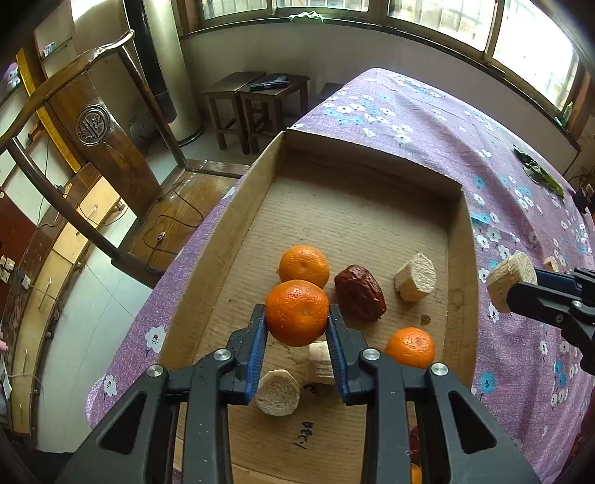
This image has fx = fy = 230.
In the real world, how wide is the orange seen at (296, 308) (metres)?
0.030 metres
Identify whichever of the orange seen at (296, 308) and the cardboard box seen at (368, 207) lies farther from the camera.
The cardboard box
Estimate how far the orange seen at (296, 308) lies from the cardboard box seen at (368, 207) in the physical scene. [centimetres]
14.7 centimetres
